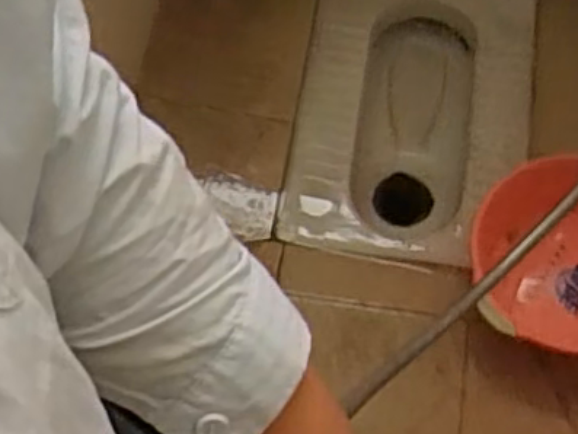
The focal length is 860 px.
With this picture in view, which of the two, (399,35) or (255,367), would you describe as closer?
(255,367)

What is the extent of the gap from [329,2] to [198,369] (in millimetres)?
1187

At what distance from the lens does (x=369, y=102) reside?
4.934 ft

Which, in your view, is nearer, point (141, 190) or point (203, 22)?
point (141, 190)

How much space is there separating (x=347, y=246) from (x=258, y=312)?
96.0 cm

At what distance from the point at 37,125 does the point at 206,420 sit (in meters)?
0.145

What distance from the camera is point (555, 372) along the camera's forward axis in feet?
3.933

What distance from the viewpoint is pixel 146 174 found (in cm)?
29.8

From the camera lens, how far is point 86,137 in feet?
0.885

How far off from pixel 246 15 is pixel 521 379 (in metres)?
0.756

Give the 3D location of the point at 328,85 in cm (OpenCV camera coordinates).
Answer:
(6.4, -21.6, 140.0)

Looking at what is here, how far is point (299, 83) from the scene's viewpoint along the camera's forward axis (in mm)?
1410

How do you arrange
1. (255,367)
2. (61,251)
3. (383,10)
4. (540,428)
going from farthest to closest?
(383,10) > (540,428) > (255,367) > (61,251)

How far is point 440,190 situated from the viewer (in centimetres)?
144.9

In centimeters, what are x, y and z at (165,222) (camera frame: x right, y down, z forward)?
(-4.3, 0.2, 30.5)

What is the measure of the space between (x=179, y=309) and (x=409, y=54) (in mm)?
1244

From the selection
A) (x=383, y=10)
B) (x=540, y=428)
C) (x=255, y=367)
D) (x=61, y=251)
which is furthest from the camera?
(x=383, y=10)

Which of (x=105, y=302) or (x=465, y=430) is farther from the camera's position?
(x=465, y=430)

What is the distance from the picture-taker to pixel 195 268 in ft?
1.037

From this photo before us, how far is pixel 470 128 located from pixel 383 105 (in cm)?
16.6

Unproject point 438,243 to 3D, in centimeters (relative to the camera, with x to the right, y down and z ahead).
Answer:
(22.8, 4.1, 130.0)

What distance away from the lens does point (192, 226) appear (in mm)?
318

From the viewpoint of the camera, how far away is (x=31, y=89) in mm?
225
